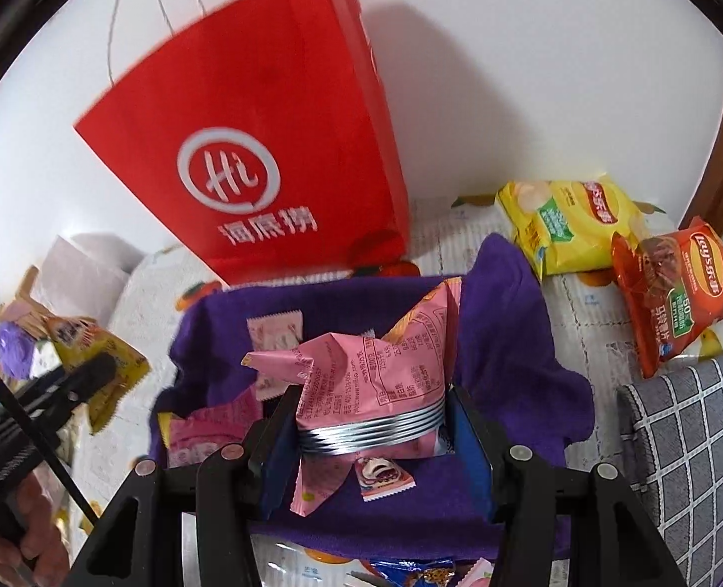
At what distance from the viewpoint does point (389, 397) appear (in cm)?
9.7

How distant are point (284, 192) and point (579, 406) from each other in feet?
0.849

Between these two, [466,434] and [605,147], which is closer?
[466,434]

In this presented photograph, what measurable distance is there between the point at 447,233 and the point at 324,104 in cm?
20.7

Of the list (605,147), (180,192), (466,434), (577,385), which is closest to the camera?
(466,434)

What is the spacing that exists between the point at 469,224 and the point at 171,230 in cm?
32.0

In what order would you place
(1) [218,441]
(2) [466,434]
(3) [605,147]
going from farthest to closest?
(3) [605,147] > (1) [218,441] > (2) [466,434]

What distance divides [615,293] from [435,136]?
0.818 ft

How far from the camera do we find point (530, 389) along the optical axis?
7.05 inches

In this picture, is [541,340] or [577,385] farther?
[541,340]

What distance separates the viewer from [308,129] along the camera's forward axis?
175mm

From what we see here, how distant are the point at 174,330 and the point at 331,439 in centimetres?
34.4

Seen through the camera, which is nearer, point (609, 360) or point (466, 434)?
point (466, 434)

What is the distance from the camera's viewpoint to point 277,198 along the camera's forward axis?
22.7cm

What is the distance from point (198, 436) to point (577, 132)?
0.467 metres

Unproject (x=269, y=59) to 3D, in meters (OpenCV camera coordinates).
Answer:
(-0.053, -0.132, 0.130)

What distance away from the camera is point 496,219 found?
318 millimetres

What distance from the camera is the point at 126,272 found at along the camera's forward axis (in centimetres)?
49.5

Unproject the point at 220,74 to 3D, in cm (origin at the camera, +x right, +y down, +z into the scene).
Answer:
(-8.4, -13.1, 13.3)

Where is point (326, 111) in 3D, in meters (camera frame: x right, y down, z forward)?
(-0.022, -0.112, 0.164)

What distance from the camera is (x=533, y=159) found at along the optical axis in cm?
29.2

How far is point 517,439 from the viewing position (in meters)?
0.173

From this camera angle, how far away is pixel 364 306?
266 mm
